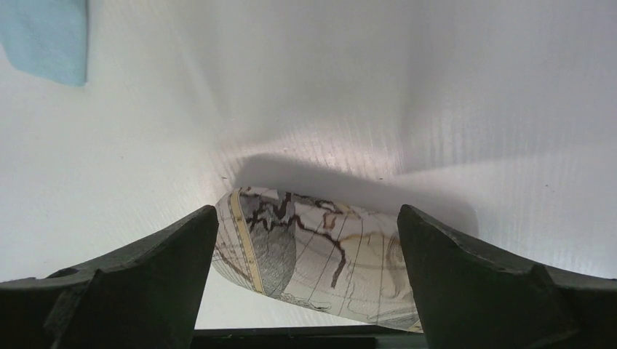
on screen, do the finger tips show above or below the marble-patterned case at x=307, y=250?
above

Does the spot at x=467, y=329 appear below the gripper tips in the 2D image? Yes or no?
yes

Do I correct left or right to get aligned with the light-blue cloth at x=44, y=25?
left

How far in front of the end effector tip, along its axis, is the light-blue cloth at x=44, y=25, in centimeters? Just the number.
6

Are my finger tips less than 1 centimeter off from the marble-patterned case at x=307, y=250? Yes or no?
no

